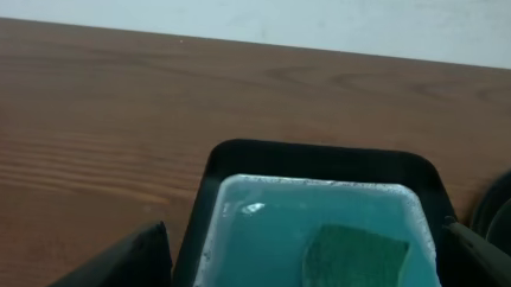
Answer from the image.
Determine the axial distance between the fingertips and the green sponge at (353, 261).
4.3in
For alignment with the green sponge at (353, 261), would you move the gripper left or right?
Right
